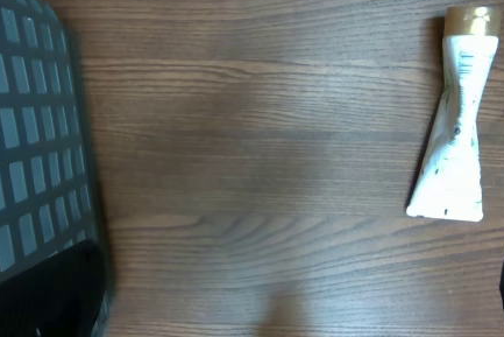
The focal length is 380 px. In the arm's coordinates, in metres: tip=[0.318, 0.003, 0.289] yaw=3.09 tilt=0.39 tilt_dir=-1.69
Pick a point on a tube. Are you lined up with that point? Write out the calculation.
Tube: pixel (447, 195)
Going straight down, the gripper lands at: (288, 142)
Gap right in the picture ≈ 0.158 m
Gap up in the picture ≈ -0.049 m
Picture right, in the arm's axes = (cos(yaw), sin(yaw)) = (cos(3.09), sin(3.09)) = (-0.999, 0.052)
Picture up, in the arm's axes = (-sin(yaw), cos(yaw)) = (-0.052, -0.999)
Move = gap right * picture right + gap up * picture up = 0.158 * (-0.999, 0.052) + (-0.049) * (-0.052, -0.999) = (-0.155, 0.057) m
New position = tip + move = (0.318, 0.003) + (-0.155, 0.057) = (0.163, 0.060) m
Distance to move = sqrt((-0.155)^2 + 0.057^2) = 0.165 m
Lined up (within 0.02 m)? 0.165 >= 0.02, so no
